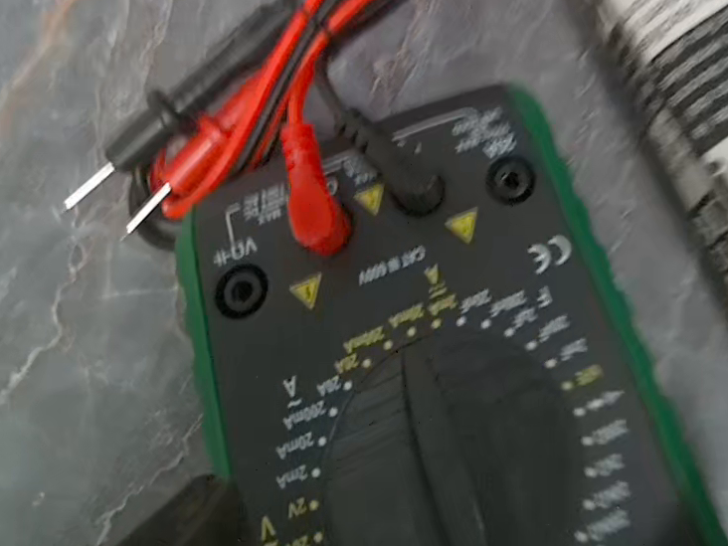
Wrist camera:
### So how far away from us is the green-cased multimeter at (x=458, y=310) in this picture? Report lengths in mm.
126 mm

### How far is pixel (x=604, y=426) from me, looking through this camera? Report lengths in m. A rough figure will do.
0.11 m

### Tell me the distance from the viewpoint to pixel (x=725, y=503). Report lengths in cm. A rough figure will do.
12 cm

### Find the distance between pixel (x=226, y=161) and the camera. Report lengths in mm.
165 mm

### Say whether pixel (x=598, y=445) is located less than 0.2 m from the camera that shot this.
yes

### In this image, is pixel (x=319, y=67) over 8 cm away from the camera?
yes

